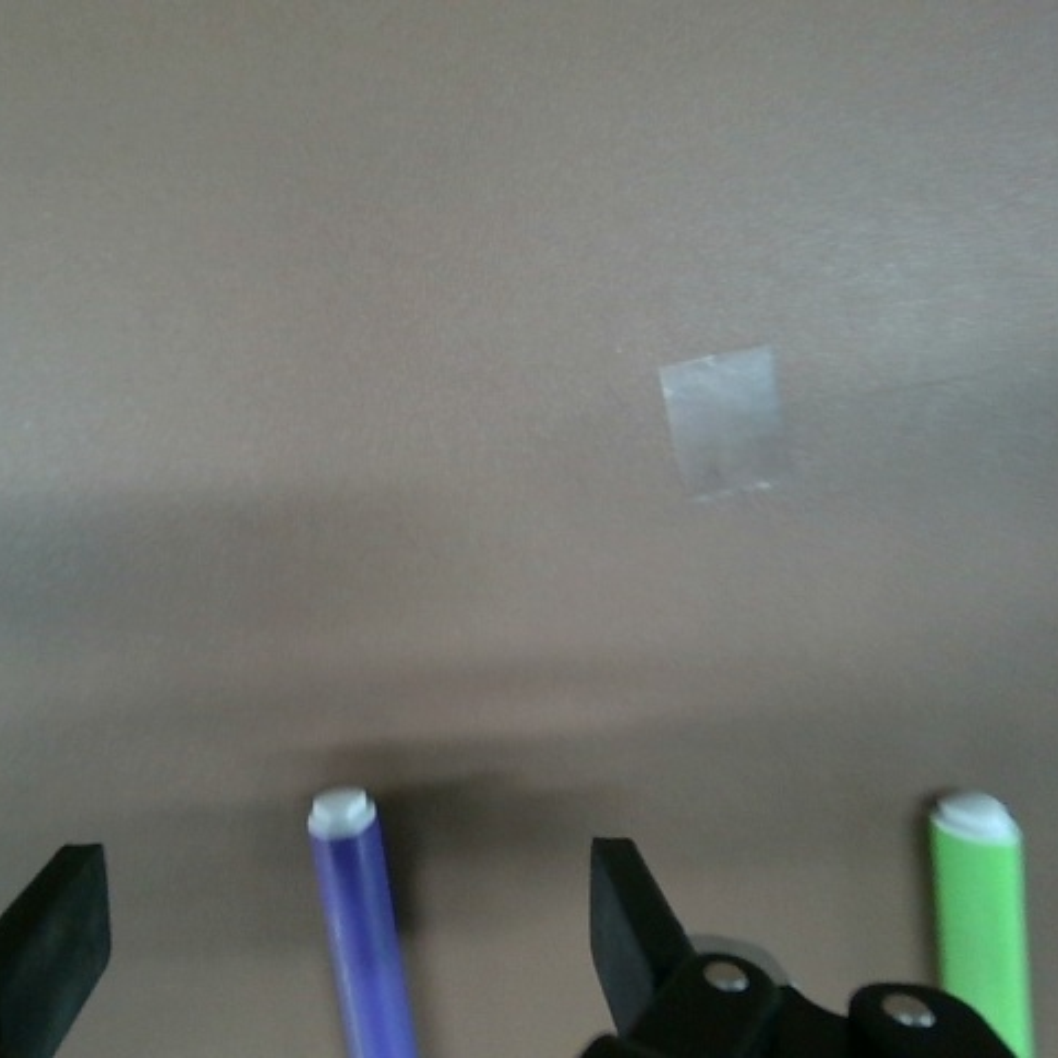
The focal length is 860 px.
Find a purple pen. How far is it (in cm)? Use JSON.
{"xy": [342, 825], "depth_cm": 19.1}
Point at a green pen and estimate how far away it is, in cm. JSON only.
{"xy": [979, 876], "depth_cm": 18.6}
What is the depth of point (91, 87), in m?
0.180
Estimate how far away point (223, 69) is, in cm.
17.8
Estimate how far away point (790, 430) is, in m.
0.183
